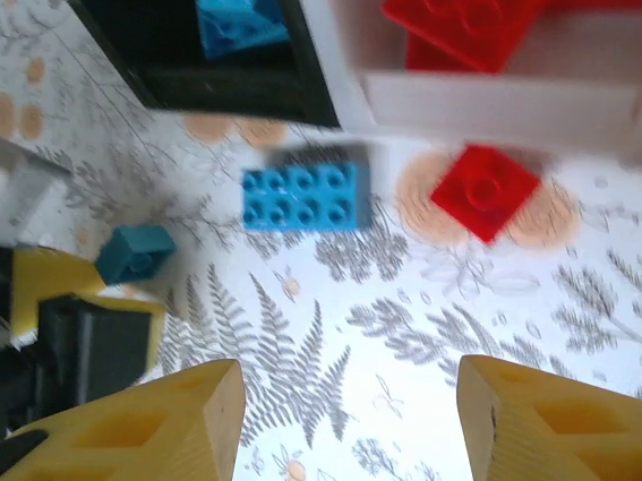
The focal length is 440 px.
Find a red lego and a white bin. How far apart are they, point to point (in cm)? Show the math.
Red lego: pixel (484, 189), depth ≈ 17.4 cm
White bin: pixel (580, 70), depth ≈ 17.5 cm
Gap across the image ≈ 6.2 cm
Depth gap = 17.5 − 17.4 = 0.1 cm
Total distance = √(gap across the image² + depth gap²) = √(6.2² + 0.1²) = 6.2 cm
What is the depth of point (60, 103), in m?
0.32
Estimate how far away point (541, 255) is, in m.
0.18
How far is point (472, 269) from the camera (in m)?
0.20
